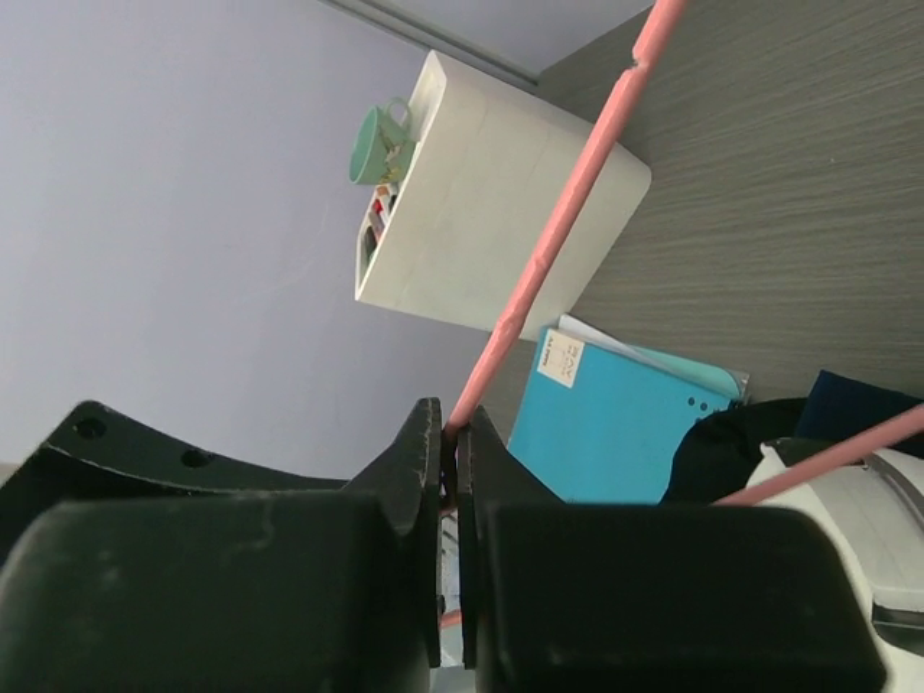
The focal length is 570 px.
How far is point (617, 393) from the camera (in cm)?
62.2
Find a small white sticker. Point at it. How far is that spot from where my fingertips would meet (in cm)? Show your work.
Where the fingertips would meet: pixel (453, 414), depth ≈ 14.9 cm
Small white sticker: pixel (559, 360), depth ≈ 72.3 cm
Ahead = object depth - fingertip depth = 72.3 - 14.9 = 57.4 cm
Right of the fingertips ≈ 12.4 cm
Down from the fingertips ≈ 0.0 cm
Total distance = √(ahead² + right² + down²) = √(57.4² + 12.4² + 0.0²) = 58.7 cm
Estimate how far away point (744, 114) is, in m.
0.570
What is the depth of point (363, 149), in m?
0.692
